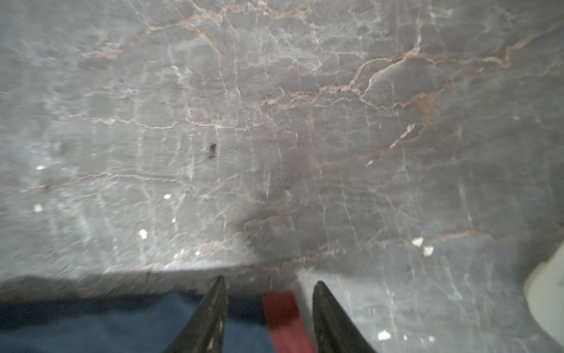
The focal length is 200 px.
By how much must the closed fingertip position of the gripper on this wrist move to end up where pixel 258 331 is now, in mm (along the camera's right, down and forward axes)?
(-6, 33, 19)

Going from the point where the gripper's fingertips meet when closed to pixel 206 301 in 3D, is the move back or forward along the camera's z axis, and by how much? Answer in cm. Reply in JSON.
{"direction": "back", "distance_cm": 2.0}

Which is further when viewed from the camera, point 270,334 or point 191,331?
point 270,334

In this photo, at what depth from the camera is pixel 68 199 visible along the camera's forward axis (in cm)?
12.2

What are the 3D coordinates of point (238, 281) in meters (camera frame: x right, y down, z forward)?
(-0.020, 0.058, 0.116)

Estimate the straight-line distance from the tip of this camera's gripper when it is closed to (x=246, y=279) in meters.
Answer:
0.03

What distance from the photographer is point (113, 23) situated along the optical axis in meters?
0.12

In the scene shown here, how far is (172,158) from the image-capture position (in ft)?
0.39

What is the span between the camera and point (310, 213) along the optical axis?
11.4 cm

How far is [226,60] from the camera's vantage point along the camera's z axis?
116mm

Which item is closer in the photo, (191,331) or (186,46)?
(191,331)

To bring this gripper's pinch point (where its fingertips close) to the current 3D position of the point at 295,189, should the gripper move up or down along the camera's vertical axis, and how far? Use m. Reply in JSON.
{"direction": "up", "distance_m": 0.043}

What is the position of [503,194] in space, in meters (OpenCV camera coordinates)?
(0.127, 0.009, 0.108)

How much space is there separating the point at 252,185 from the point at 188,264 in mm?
58

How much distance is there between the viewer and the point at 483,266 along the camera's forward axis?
0.11 meters

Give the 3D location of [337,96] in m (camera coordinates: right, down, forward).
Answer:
(0.037, -0.043, 0.113)

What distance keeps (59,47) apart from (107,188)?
0.284 feet

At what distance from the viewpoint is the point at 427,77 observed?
11.0 cm

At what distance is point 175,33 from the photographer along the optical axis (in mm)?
118

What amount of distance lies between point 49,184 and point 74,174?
0.02m

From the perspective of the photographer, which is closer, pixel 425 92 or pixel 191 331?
pixel 191 331

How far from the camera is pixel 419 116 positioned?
0.11m

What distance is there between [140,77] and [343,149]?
0.415 ft

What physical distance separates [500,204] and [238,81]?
160mm

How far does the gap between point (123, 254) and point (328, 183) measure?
0.13 meters
